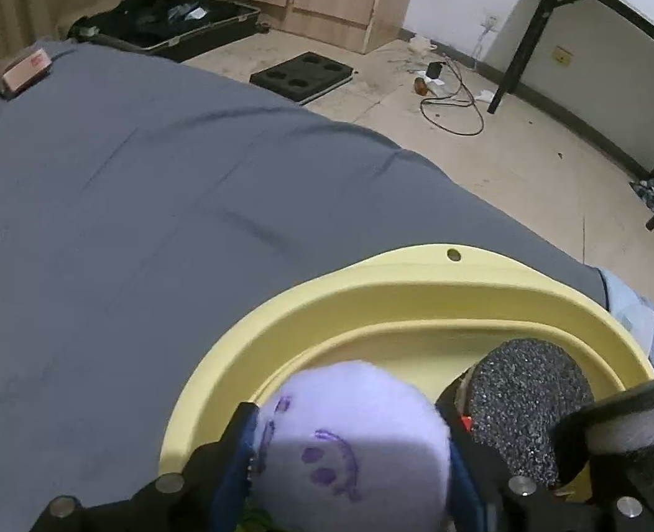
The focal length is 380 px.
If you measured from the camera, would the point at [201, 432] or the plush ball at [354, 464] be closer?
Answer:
the plush ball at [354, 464]
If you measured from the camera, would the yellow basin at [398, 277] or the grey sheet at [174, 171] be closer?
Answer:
the yellow basin
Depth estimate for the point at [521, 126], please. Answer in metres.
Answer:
1.390 m
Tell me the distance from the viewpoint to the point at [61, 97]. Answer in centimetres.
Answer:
24.2 cm
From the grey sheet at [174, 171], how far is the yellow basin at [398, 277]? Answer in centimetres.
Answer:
15.2 cm
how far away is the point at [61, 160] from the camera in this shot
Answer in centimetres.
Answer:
20.9 cm
